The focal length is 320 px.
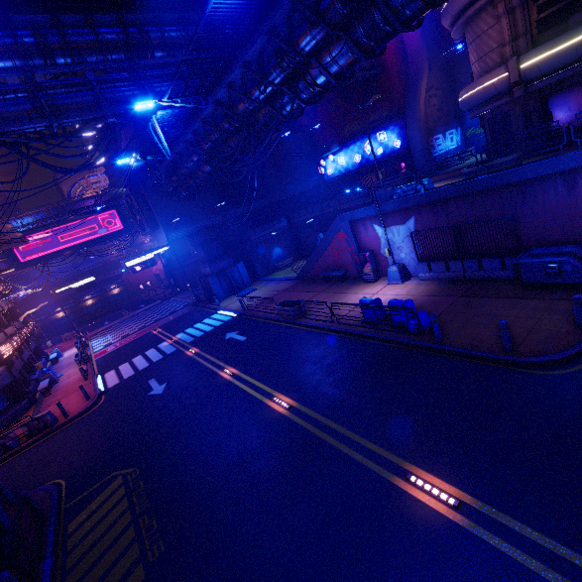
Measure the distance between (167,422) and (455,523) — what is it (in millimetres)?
11699

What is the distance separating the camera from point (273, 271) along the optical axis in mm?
35456

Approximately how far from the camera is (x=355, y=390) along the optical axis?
37.1 ft

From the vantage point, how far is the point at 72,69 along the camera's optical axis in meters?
15.4

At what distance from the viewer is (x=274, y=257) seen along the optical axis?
35.5m

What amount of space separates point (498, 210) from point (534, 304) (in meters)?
4.64

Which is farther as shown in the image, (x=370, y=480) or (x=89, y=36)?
(x=89, y=36)

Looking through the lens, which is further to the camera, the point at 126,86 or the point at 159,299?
the point at 159,299

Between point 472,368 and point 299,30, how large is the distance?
12677 mm

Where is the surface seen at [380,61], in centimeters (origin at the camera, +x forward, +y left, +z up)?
(2792, -789, 2026)

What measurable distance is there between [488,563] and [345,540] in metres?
2.63

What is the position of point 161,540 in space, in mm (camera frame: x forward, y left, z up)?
(8438, 3433, -6604)

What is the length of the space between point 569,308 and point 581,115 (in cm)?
1089

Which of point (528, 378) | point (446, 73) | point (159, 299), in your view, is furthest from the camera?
point (159, 299)

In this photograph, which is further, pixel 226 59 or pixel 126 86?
pixel 126 86

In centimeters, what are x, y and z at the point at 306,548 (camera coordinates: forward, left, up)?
(689, -34, -556)

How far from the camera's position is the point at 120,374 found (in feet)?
74.7

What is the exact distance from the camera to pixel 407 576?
5782 millimetres

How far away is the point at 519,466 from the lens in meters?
6.84

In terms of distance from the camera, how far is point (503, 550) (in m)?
5.62

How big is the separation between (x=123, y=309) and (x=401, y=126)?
51.1 m

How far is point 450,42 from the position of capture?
2830cm

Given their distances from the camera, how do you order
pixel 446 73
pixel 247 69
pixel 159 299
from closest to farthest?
pixel 247 69, pixel 446 73, pixel 159 299
